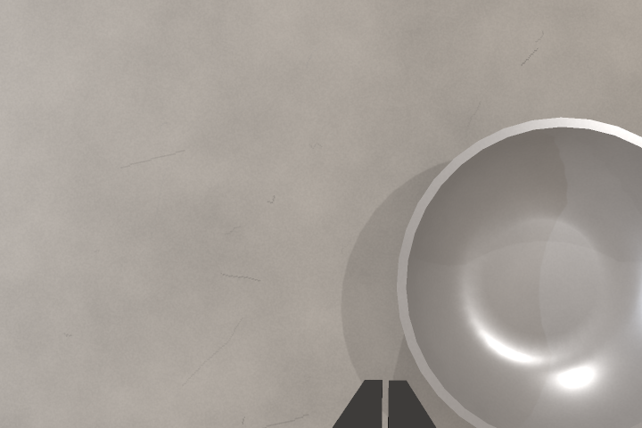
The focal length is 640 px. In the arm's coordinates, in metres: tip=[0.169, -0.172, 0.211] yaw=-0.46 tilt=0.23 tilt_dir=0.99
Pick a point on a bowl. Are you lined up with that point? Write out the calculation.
Bowl: pixel (563, 279)
Spot straight below the gripper: (376, 304)
Error right in the picture ≈ 0.066 m
Error up in the picture ≈ 0.010 m
Picture right, in the arm's axes = (cos(yaw), sin(yaw)) = (cos(-0.46), sin(-0.46)) = (0.896, -0.444)
Picture up, in the arm's axes = (-sin(yaw), cos(yaw)) = (0.444, 0.896)
Move = error right × picture right + error up × picture up = 0.066 × (0.896, -0.444) + 0.010 × (0.444, 0.896) = (0.064, -0.020) m
Goal = tip + move = (0.169, -0.172) + (0.064, -0.020) = (0.233, -0.192) m
Length of the move = √(0.064² + (-0.020)²) = 0.067 m
Lined up (within 0.02 m)? 0.067 ≥ 0.02, so no
